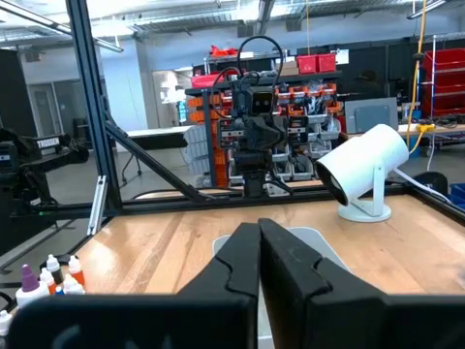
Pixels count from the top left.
Input: If this photo were flipped left to right, would the white cap @ (52,262) appear to the right or left of the white cylinder @ (345,168)? Format: JSON
Output: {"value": "right"}
Input: Horizontally speaking, is the white cylinder @ (345,168) between the white cap @ (52,262) and the left edge of the image? Format: JSON
Output: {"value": "no"}
Input: A caption banner slides in from one edge of the photo. From which edge, bottom or top, must it come to cover the white cap @ (52,262) before the white cylinder @ (345,168)? Format: JSON
Output: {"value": "bottom"}
